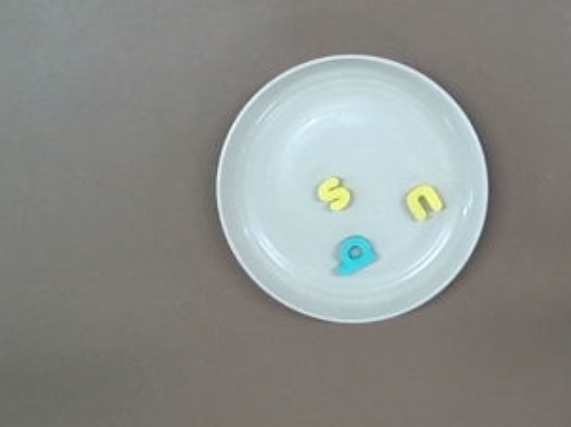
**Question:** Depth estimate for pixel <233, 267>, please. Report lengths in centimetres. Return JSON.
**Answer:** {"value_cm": 58.2}

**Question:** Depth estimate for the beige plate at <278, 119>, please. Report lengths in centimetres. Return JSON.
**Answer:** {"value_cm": 54.4}

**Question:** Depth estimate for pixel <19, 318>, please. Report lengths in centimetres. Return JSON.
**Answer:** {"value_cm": 61.3}

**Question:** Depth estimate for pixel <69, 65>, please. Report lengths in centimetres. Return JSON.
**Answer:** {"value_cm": 57.0}

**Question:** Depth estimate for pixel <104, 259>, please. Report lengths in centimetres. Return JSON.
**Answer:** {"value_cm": 59.5}

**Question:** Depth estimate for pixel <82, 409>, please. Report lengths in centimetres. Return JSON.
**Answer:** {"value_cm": 62.1}

